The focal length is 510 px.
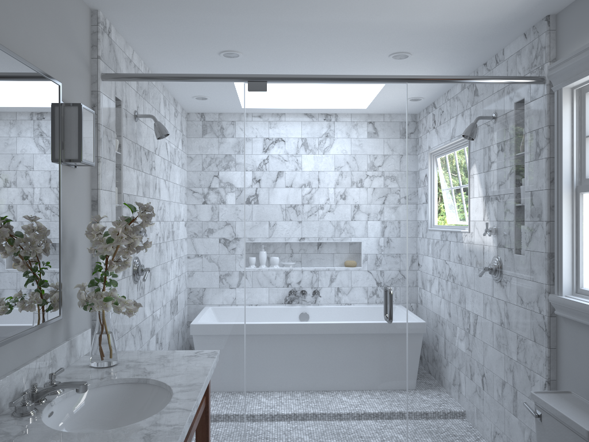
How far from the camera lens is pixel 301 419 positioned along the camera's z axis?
495 cm

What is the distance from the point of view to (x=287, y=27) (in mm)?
2767

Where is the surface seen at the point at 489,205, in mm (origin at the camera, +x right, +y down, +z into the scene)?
(2250, -176, 5878)

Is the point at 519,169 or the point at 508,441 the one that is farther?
the point at 519,169

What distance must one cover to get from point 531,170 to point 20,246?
5.42 meters

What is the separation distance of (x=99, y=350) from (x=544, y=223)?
7.34ft

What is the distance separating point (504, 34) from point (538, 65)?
0.31 meters

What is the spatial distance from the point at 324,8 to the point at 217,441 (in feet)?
12.9

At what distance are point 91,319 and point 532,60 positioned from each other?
267 centimetres

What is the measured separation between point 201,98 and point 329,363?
165 inches

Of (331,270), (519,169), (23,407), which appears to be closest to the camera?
(23,407)

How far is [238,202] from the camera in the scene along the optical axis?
7.10 m

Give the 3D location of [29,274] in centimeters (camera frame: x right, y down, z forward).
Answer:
(-96, 19, 184)

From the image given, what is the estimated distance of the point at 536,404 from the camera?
227cm

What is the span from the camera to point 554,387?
260cm

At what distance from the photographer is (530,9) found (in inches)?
99.6

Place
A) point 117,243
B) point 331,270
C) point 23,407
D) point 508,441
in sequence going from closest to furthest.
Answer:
point 23,407
point 117,243
point 508,441
point 331,270

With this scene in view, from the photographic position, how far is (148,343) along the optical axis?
532 cm

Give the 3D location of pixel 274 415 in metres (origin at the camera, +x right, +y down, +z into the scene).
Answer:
(-0.20, 1.89, 4.98)

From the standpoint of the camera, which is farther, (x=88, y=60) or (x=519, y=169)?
(x=519, y=169)

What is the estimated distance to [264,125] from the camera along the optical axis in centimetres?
764

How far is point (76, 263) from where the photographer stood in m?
2.34

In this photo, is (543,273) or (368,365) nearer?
(543,273)
